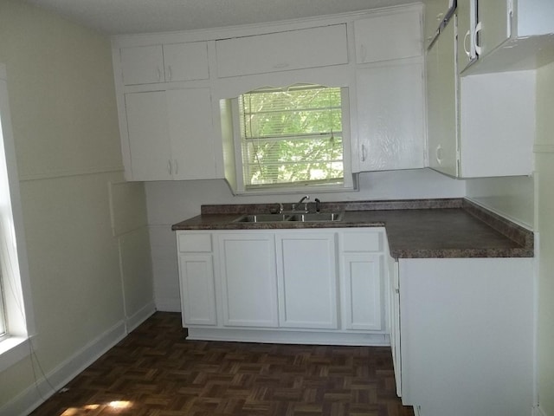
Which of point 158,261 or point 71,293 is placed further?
point 158,261

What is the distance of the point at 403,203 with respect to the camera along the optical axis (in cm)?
373

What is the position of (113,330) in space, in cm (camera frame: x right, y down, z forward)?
(-123, 93, 363)

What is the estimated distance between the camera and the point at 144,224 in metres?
4.18

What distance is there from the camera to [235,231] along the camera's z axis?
345 centimetres

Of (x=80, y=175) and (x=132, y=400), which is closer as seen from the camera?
(x=132, y=400)

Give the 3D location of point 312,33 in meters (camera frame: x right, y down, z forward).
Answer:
(0.26, -1.25, 3.44)

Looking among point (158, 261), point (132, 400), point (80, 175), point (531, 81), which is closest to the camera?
point (531, 81)

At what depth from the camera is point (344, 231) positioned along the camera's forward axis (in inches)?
128

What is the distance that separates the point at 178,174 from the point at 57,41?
1.24 meters

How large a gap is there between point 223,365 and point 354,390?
91 cm

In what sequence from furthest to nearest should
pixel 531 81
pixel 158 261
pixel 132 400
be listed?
pixel 158 261
pixel 132 400
pixel 531 81

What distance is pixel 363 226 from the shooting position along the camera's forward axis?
3234mm

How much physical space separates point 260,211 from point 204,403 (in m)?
1.68

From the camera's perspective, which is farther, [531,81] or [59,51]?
[59,51]

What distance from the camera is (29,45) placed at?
286 centimetres

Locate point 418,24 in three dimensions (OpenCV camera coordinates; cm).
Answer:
(96, -124, 326)

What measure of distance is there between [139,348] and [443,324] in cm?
223

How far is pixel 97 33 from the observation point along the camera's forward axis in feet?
11.7

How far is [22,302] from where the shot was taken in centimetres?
271

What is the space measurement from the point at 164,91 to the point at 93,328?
1.83 meters

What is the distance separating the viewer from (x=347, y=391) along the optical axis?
9.09 ft

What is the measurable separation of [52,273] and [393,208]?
8.08ft
